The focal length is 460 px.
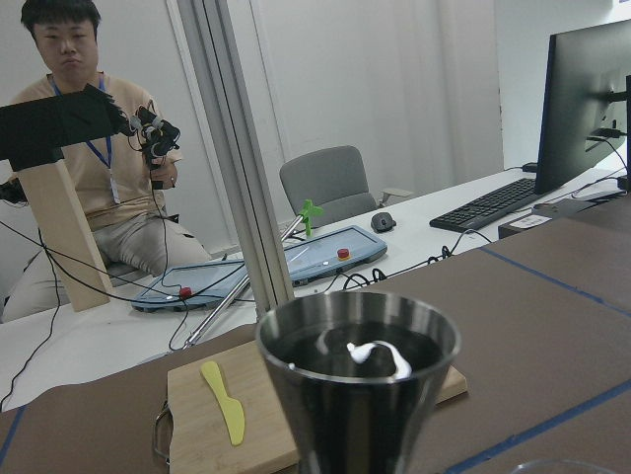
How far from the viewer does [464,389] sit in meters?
0.51

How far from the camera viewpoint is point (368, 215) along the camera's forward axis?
1.50 m

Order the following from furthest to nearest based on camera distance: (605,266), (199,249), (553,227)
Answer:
1. (199,249)
2. (553,227)
3. (605,266)

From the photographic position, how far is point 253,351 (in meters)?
0.65

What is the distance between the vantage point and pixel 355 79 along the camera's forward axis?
2733 millimetres

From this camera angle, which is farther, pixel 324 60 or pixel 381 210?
pixel 324 60

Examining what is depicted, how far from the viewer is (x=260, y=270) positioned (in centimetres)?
71.1

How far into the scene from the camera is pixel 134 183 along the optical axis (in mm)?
1632

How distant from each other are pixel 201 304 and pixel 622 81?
1.13m

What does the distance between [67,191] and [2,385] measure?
0.48 metres

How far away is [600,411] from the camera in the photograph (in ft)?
1.48

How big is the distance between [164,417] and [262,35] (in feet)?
7.65

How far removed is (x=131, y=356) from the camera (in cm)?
95.6

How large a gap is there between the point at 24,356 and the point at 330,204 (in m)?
1.43

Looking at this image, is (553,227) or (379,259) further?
(379,259)

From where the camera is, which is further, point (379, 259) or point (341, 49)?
point (341, 49)

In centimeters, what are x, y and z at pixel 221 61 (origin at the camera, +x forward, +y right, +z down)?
(61.7, -12.7, -23.9)

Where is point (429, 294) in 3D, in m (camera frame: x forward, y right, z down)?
(0.737, 0.182, 0.088)

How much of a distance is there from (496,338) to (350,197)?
1669mm

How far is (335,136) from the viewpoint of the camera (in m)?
2.78

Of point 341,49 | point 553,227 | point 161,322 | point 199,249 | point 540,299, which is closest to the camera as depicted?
point 540,299

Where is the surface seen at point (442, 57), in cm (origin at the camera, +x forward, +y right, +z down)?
(252.8, 69.6, -100.2)

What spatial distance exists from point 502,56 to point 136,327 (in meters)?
2.07
